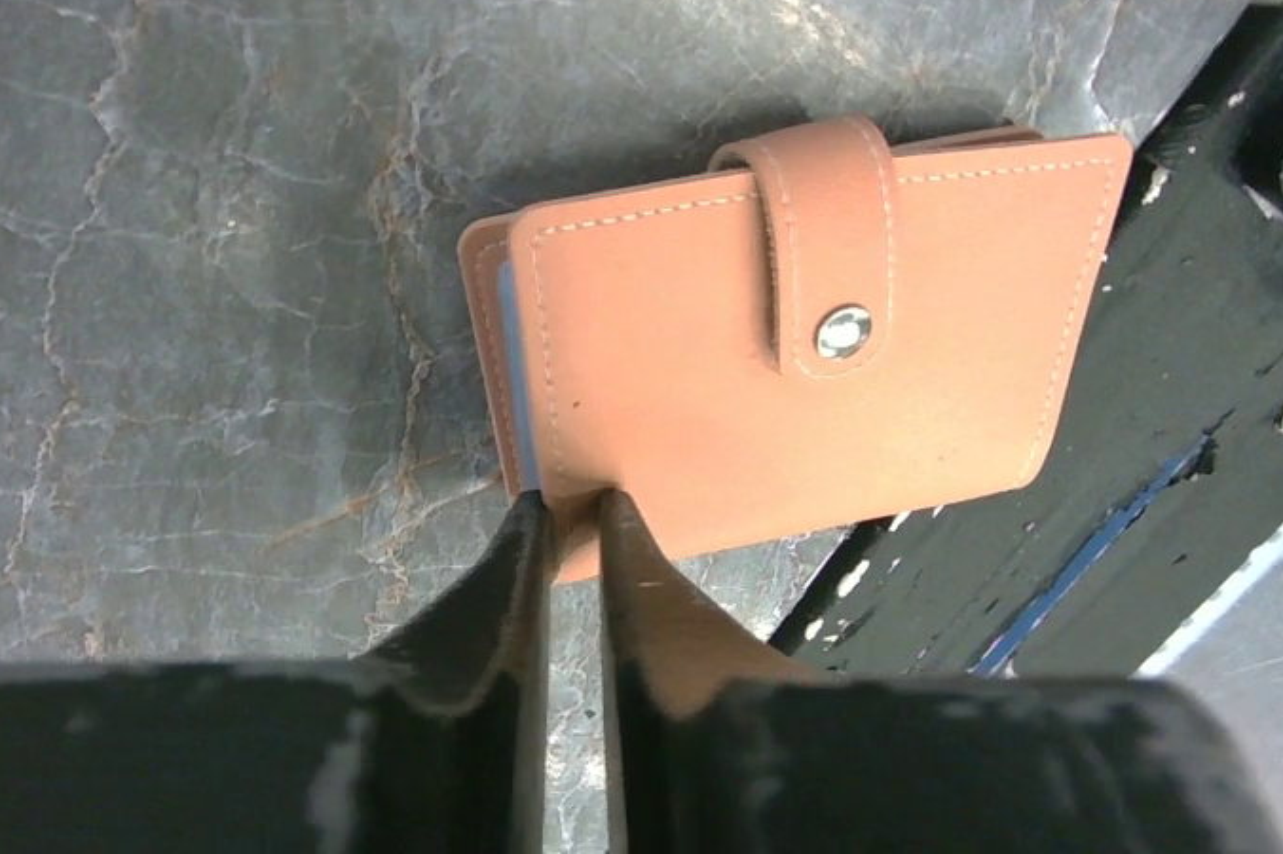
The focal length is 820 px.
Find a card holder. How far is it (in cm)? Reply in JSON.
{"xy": [777, 331], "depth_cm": 12.8}
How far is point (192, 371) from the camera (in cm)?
13.4
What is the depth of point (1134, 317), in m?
0.17
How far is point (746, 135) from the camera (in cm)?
13.4
